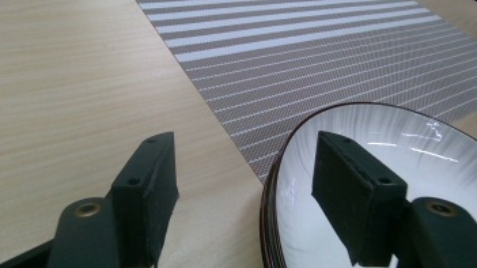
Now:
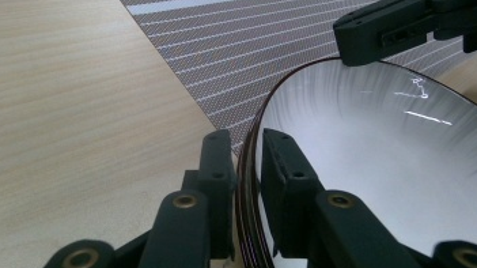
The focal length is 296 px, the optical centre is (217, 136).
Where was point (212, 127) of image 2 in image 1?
[243, 159]
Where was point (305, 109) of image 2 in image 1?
hidden
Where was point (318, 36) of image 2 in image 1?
[342, 78]
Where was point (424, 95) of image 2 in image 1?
[437, 138]
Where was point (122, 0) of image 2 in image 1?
[171, 50]
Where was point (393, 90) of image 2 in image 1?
[407, 132]
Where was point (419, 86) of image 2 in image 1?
[432, 129]
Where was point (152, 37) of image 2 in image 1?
[195, 81]
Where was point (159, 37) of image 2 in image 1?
[201, 80]
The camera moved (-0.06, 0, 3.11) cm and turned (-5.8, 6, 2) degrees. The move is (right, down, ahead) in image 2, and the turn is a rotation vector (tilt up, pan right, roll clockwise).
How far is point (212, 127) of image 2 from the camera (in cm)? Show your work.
In image 1: (243, 159)
Lens distortion: small
Without the rotation = (243, 159) rotated by (5.8, -6, -2) degrees = (212, 129)
Shift in y = 129 - 127 = 2 px, too small to triangulate
Estimated depth ≈ 17.8 cm
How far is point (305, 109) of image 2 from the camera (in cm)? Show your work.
In image 1: hidden, so can't triangulate
Estimated depth ≈ 17.4 cm
